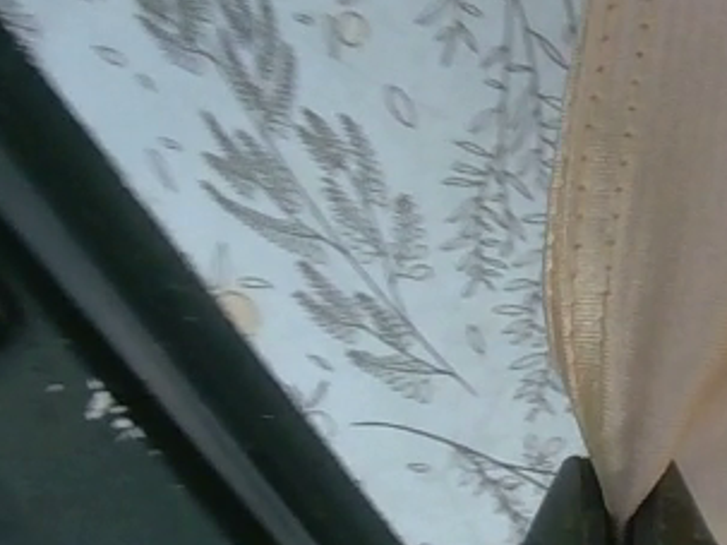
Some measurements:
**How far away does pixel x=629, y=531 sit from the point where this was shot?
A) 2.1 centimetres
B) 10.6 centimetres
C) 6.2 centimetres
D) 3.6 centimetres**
B

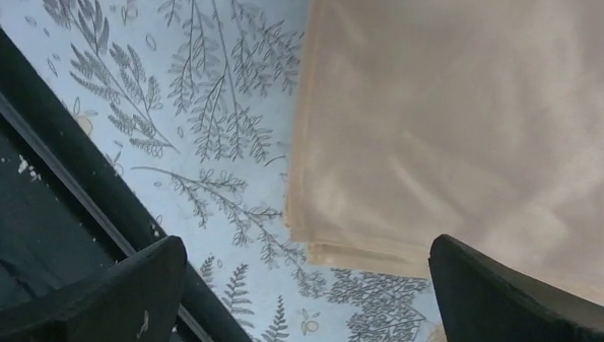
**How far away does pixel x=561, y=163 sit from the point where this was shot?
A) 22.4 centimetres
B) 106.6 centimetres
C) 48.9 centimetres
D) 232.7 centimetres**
A

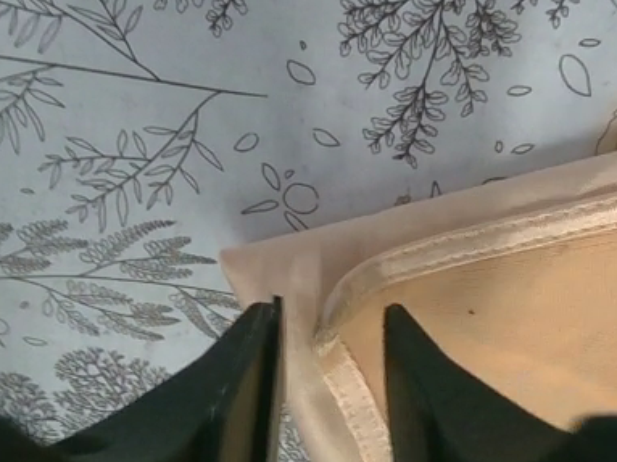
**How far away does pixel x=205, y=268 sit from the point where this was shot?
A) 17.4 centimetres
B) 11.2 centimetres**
A

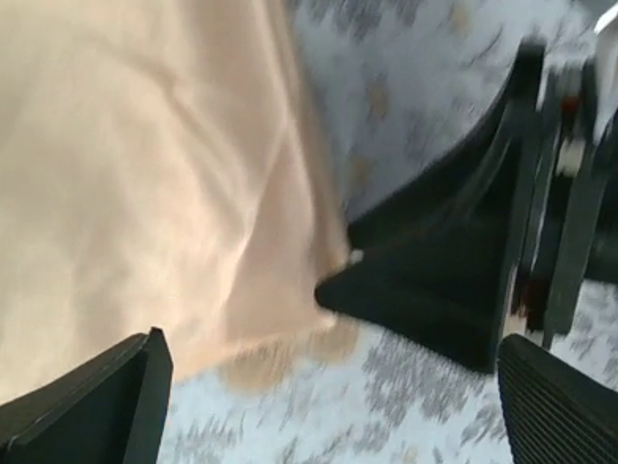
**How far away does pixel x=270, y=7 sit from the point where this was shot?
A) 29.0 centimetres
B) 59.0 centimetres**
A

